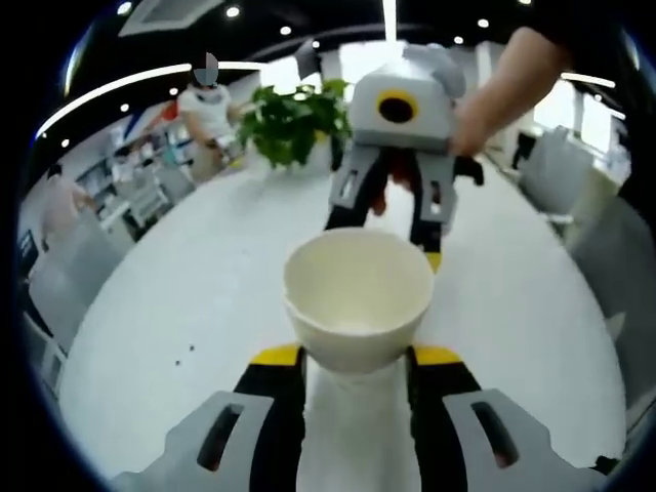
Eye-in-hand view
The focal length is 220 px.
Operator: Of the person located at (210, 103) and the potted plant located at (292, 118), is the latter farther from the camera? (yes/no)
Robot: no
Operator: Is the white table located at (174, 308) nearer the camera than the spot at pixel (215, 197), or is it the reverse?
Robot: the white table located at (174, 308)
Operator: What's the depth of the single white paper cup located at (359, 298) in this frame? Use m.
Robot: roughly 0.141 m
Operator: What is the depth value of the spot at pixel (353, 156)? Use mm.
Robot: roughly 169 mm
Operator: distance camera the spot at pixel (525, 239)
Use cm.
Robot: roughly 29.6 cm
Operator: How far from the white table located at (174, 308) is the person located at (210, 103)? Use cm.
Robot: roughly 123.7 cm
